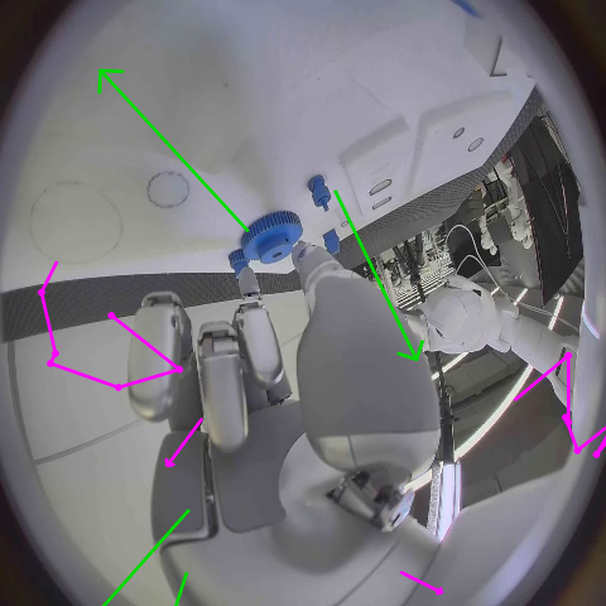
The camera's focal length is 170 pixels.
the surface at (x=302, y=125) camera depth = 7.2 centimeters
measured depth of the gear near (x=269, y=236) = 14.8 centimeters
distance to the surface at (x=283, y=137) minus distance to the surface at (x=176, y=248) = -4.2 centimeters
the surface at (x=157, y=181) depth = 6.1 centimeters
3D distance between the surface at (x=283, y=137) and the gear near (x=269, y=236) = 7.8 centimeters
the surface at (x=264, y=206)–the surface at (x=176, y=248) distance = 7.8 centimeters
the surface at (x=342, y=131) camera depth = 8.3 centimeters
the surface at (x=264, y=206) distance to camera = 12.6 centimeters
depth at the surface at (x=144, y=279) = 14.1 centimeters
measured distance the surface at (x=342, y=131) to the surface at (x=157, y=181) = 10.7 centimeters
